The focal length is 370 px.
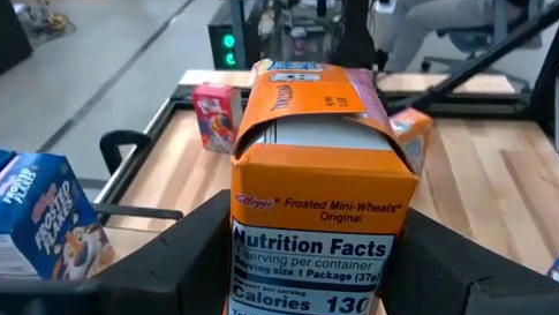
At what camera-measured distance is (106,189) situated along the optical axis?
0.61 m

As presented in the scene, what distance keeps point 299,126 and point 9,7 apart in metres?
3.98

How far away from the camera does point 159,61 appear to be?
10.172 ft

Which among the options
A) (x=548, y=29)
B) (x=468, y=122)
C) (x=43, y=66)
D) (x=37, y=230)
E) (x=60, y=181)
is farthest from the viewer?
(x=43, y=66)

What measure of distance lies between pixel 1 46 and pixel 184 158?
333.0cm

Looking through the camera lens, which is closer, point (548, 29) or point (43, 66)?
point (548, 29)

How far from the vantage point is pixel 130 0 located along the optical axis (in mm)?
4468

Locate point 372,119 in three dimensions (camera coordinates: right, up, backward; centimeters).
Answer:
(2.1, 0.9, -8.5)

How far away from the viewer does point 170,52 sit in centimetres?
323.6

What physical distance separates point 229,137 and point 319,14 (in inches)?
102.72

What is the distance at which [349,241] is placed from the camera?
81 millimetres

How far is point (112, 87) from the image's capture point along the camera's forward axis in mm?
2799

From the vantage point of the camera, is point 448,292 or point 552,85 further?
point 552,85

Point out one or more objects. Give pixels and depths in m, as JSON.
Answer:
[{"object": "orange cereal box", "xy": [319, 197], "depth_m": 0.075}, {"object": "narrow nutrition panel", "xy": [314, 255], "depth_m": 0.082}]

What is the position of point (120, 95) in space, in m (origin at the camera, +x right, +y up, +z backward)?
(-1.172, 0.458, -2.696)

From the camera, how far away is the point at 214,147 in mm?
697

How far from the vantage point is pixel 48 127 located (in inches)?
95.17

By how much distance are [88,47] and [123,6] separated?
1174 mm
